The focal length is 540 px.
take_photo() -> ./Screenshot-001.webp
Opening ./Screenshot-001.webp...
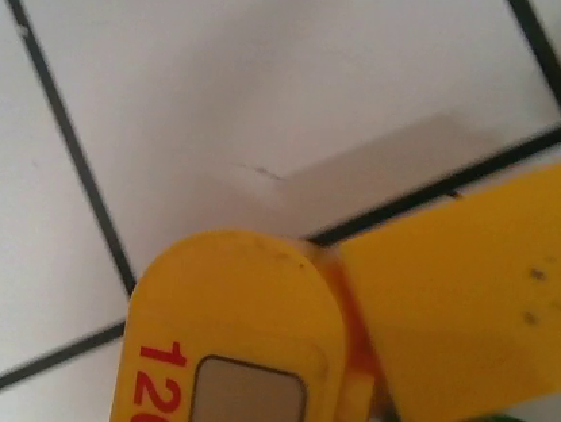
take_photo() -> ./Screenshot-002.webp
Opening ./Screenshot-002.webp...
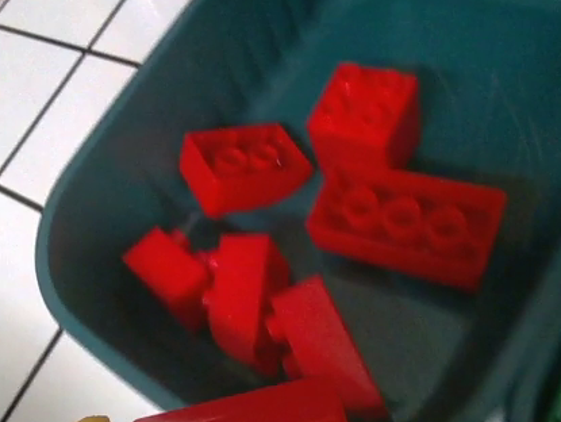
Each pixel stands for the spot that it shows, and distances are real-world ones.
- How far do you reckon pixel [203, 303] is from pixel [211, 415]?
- ~4.7 inches
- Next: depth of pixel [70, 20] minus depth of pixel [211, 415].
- ~10.5 inches
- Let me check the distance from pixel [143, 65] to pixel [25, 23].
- ~7.8 inches
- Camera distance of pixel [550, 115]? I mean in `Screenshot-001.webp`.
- ~4.4 inches
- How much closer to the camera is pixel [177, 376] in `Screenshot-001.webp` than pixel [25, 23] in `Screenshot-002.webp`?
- 10.7 inches
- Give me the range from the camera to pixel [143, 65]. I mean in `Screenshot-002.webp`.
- ~8.4 inches
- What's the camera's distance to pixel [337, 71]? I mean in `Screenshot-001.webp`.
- ~4.7 inches
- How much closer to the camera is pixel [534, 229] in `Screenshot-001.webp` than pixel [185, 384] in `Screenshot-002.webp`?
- 3.6 inches
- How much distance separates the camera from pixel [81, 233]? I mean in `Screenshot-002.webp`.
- ~7.9 inches
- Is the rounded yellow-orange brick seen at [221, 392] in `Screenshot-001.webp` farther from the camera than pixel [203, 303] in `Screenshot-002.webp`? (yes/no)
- No
